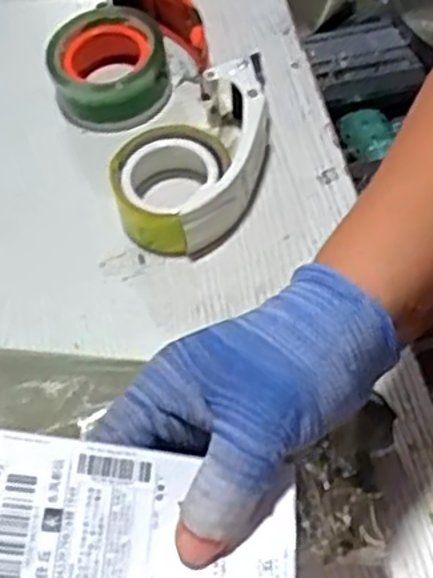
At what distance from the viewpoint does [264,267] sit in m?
0.59

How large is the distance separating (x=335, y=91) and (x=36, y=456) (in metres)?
0.81

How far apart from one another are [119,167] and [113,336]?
123 millimetres

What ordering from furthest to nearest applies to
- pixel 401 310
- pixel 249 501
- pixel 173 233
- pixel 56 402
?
pixel 173 233 > pixel 56 402 > pixel 401 310 > pixel 249 501

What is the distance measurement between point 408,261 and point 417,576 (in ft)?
0.74

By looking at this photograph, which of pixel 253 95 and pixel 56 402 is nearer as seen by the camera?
pixel 56 402

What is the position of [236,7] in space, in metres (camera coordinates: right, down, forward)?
(0.018, -0.252, 0.720)

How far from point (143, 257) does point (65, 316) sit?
0.230 feet

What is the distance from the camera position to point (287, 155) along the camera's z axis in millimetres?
643

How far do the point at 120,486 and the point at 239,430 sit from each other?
5.2 centimetres

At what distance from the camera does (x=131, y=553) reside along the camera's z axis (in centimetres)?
30.8

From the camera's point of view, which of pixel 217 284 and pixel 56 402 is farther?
pixel 217 284

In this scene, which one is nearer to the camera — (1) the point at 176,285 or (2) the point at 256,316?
(2) the point at 256,316

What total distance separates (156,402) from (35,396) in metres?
0.17

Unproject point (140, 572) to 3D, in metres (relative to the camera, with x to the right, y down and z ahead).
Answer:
(-0.028, 0.104, 0.306)

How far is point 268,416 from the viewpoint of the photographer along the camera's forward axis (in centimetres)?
30.2

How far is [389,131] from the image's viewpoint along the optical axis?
1.05 metres

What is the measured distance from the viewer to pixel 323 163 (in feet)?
2.08

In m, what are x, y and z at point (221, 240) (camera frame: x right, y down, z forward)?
(0.004, -0.036, 0.605)

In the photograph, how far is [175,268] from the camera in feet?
1.96

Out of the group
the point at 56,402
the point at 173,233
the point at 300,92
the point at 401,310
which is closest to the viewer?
the point at 401,310

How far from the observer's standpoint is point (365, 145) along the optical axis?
1.03 metres

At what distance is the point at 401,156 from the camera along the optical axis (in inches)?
14.97
